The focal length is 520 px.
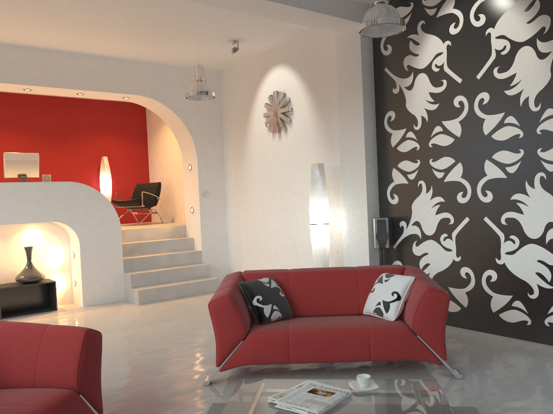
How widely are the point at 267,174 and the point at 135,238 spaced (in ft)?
7.73

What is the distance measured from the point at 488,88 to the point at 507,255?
1.56 meters

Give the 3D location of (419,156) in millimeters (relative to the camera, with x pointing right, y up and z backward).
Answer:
(1508, 539, -5518)

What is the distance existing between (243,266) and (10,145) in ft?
15.9

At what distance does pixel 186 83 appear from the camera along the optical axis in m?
8.19

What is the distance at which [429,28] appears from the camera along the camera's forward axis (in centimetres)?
534

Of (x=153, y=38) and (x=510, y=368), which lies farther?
(x=153, y=38)

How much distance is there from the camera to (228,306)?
12.6 ft

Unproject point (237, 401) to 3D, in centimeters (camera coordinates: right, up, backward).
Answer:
(-21, -105, -280)

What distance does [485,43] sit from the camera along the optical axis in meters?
4.87

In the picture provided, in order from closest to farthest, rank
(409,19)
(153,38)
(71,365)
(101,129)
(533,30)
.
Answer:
(71,365)
(533,30)
(409,19)
(153,38)
(101,129)

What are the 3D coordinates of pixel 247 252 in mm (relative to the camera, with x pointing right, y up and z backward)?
(-452, -720, -8167)

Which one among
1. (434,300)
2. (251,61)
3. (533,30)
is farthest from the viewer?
(251,61)

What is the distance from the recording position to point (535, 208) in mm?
4565

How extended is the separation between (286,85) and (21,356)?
520 cm

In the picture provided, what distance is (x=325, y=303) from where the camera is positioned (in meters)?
4.43

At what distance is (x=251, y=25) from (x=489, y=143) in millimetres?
3168

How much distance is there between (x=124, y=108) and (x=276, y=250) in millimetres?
5131

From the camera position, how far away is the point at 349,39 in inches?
235

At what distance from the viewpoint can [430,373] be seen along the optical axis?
3937 millimetres

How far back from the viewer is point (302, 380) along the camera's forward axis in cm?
309

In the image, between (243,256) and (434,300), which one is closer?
(434,300)
